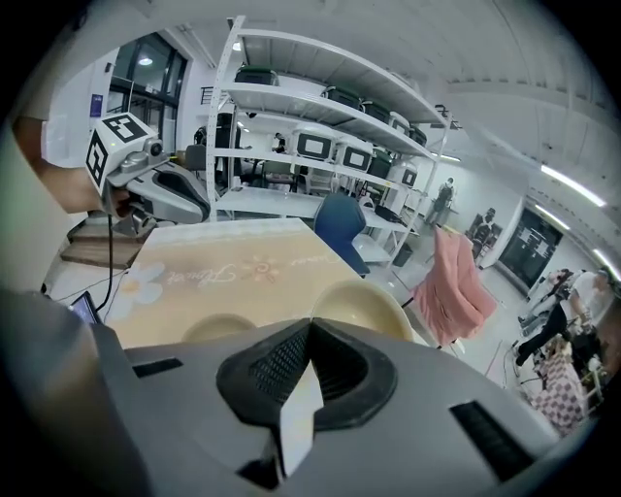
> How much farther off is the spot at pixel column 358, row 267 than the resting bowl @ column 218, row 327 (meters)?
around 0.853 meters
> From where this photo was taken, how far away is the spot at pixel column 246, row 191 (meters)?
around 1.293 meters
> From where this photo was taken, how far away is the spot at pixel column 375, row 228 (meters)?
around 2.150 meters
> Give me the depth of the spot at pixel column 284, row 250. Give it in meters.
around 0.445 meters
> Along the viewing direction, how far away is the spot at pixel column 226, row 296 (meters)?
around 0.269 meters
